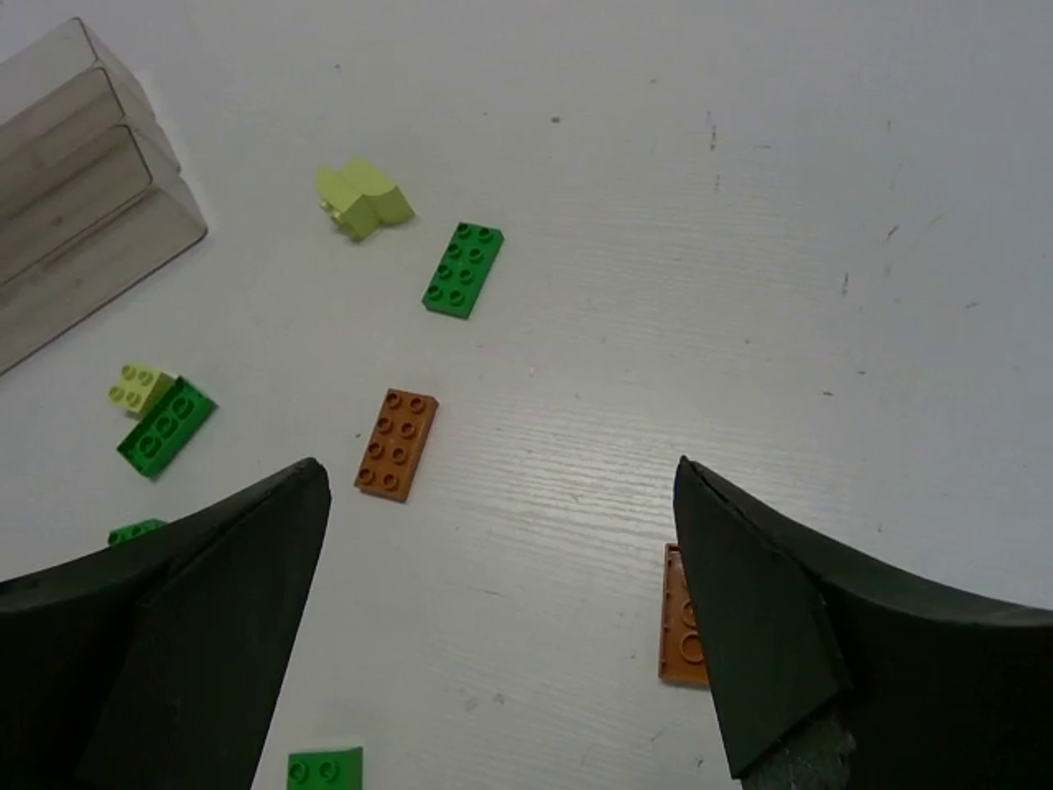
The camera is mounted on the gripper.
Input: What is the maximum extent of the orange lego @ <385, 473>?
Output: 64 mm end to end.
